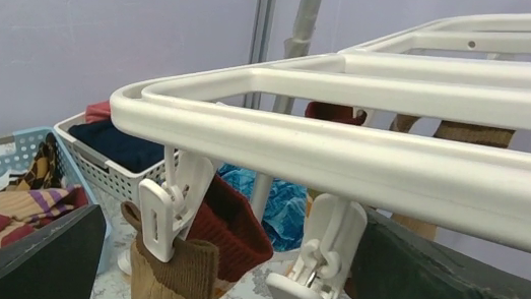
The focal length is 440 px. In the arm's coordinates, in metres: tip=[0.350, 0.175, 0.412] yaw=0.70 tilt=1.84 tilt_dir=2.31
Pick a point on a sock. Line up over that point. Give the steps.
Sock: pixel (174, 284)
Where the gripper would land: (222, 210)
Offset right in the image ≈ -0.015 m
Offset up in the image ≈ 0.014 m (as if seen from straight overhead; perspective puts the point's pixel below the landing spot)
Image right, in the arm's axes = (cos(yaw), sin(yaw)) = (cos(0.70), sin(0.70)) = (0.765, 0.644)
Image up, in the arm's axes = (-sin(yaw), cos(yaw)) = (-0.644, 0.765)
Move = offset right × image right + offset up × image up = -0.015 × (0.765, 0.644) + 0.014 × (-0.644, 0.765) = (-0.020, 0.001) m
Goal = tip + move = (0.350, 0.175) + (-0.020, 0.001) = (0.330, 0.176) m
Distance to move = √((-0.020)² + 0.001²) = 0.02002 m
Lined up before the move (within 0.02 m)? 0.02002 ≥ 0.02, so no
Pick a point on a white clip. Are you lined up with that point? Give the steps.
White clip: pixel (171, 201)
Where the gripper would land: (222, 210)
Offset right in the image ≈ -0.019 m
Offset up in the image ≈ 0.015 m
Image right, in the arm's axes = (cos(yaw), sin(yaw)) = (cos(0.70), sin(0.70)) = (0.765, 0.644)
Image up, in the arm's axes = (-sin(yaw), cos(yaw)) = (-0.644, 0.765)
Move = offset right × image right + offset up × image up = -0.019 × (0.765, 0.644) + 0.015 × (-0.644, 0.765) = (-0.024, -0.001) m
Goal = tip + move = (0.350, 0.175) + (-0.024, -0.001) = (0.326, 0.174) m
Distance to move = √((-0.024)² + (-0.001)²) = 0.024 m
Lined up (within 0.02 m)? 0.024 ≥ 0.02, so no
